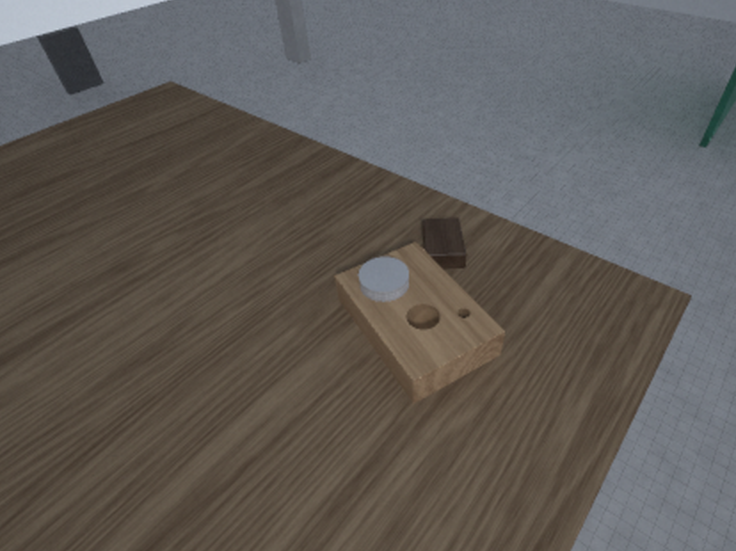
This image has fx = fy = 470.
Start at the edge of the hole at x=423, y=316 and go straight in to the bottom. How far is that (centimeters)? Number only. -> 2.0
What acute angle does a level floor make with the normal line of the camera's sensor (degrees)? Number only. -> 44
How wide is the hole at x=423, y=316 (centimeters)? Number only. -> 2.9
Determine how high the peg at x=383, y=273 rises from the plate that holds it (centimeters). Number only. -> 1.3
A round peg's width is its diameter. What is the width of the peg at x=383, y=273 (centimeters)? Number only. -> 4.5
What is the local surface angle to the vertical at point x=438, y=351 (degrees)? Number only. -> 90
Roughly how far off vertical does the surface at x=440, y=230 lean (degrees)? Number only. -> 90
